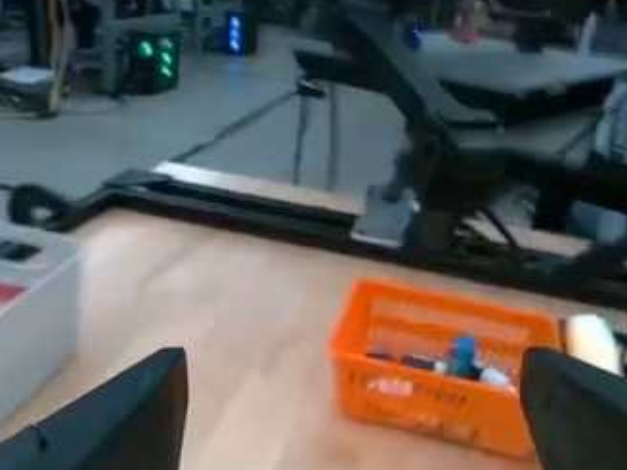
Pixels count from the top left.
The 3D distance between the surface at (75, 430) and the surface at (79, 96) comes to 4.78m.
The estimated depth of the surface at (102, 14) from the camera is 4.51m.
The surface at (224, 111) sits 4.48m from the camera.
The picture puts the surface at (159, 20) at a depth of 4.77m.
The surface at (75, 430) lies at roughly 0.07m from the camera.
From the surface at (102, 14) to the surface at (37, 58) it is 0.57m.
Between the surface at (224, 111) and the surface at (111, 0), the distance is 1.18m.
